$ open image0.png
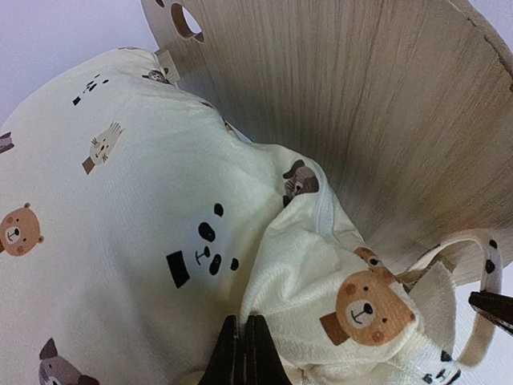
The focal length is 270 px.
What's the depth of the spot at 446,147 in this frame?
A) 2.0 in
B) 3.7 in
B
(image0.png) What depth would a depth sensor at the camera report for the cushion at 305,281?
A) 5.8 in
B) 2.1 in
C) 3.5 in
C
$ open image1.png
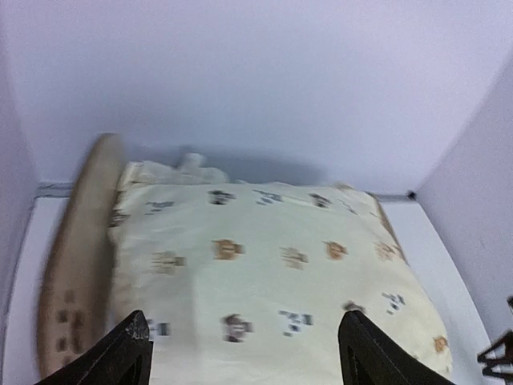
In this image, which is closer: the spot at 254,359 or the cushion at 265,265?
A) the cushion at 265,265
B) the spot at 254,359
B
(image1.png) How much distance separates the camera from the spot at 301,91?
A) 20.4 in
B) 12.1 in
A
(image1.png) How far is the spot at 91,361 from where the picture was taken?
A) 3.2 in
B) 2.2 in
B
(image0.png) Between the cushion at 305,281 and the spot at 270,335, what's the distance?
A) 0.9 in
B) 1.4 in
A
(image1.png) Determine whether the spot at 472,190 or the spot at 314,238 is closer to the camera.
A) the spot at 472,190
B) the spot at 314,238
B
